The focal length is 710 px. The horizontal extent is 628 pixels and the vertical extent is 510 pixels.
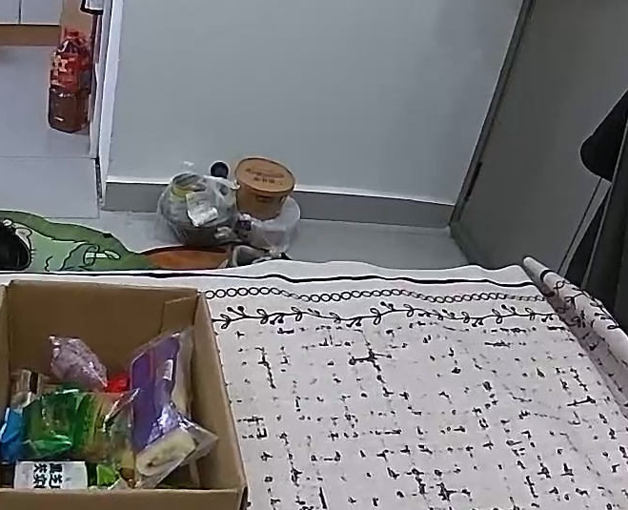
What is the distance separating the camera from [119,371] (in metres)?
0.535

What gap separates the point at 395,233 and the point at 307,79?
47.0 cm

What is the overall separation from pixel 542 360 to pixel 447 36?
3.681 feet

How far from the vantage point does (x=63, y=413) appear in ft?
1.432

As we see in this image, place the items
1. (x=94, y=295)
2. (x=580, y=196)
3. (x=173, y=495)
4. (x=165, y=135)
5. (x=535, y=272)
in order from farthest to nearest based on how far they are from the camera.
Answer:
(x=165, y=135), (x=580, y=196), (x=535, y=272), (x=94, y=295), (x=173, y=495)

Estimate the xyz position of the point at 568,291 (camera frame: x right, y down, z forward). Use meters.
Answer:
(0.284, 0.034, 0.755)

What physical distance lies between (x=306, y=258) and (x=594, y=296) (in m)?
0.913

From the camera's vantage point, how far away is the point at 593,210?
1.398 meters

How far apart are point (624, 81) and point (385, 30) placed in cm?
55.2

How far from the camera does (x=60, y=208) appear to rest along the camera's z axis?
158.3 cm

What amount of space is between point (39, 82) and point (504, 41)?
144.5 centimetres

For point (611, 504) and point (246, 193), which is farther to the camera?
point (246, 193)

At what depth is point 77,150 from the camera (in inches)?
71.41

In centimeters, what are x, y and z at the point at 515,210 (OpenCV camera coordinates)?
(48.2, -11.5, 165.4)

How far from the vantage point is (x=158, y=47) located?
146.9cm

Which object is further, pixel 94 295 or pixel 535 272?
pixel 535 272

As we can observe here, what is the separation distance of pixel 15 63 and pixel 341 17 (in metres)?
1.320

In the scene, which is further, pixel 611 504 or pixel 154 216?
pixel 154 216

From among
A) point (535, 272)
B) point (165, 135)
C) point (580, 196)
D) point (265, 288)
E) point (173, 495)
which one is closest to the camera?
point (173, 495)

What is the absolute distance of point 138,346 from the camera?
0.529 metres

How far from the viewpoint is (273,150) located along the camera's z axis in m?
1.680

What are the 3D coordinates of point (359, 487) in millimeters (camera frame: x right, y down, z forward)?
(37, 174, 514)

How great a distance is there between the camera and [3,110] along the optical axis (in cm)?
195.2
